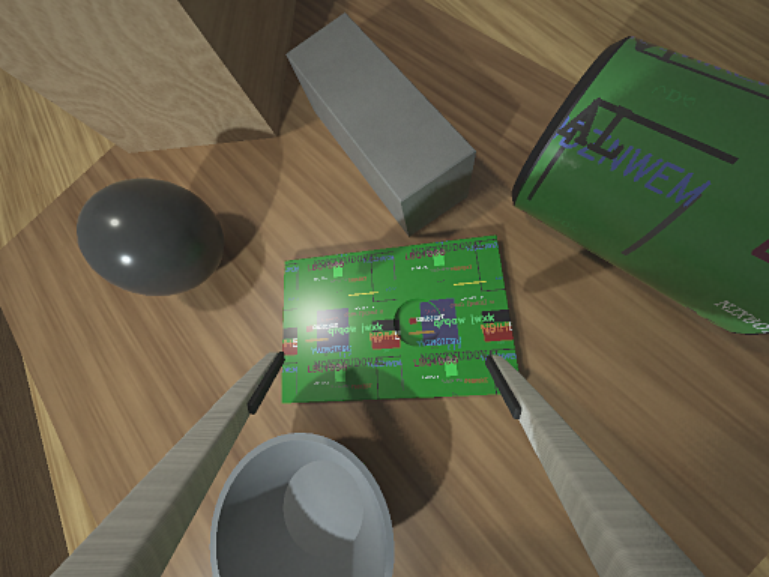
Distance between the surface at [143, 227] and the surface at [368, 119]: 12 cm
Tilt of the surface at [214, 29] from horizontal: 90°
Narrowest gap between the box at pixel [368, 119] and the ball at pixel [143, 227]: 9 cm
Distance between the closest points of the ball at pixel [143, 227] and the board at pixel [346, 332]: 4 cm
